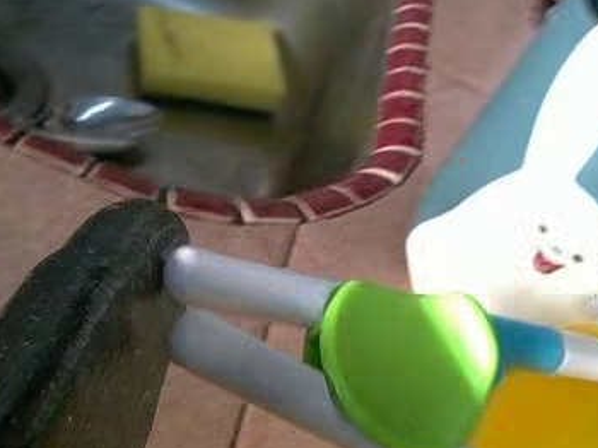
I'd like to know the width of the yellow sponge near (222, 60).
Maybe 9.7 centimeters.
